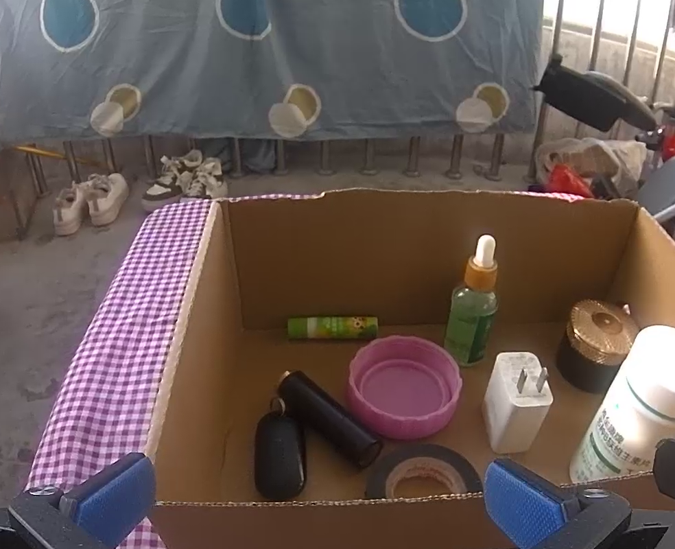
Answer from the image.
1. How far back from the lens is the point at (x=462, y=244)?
It's about 13.1 inches away.
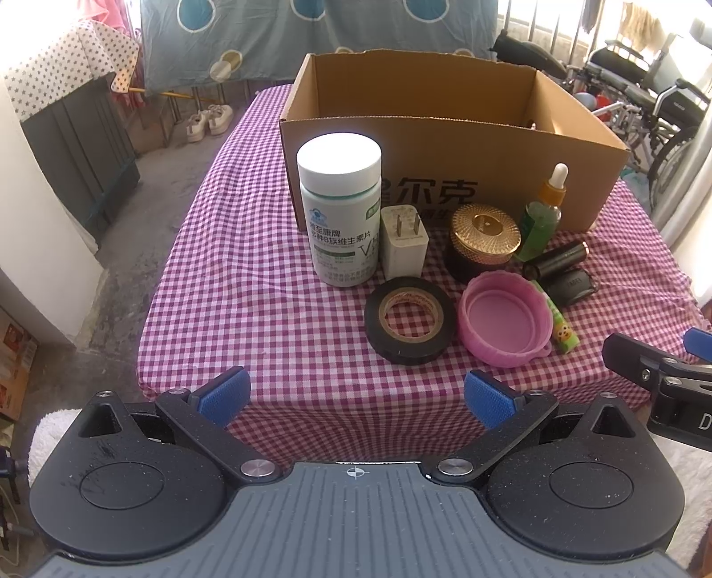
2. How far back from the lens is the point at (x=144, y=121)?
It's about 51.0 inches away.
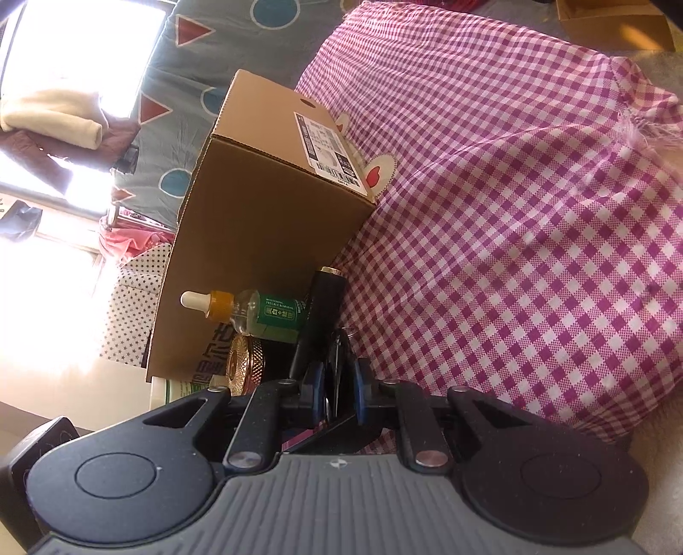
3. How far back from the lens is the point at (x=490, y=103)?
It's about 5.6 inches away.
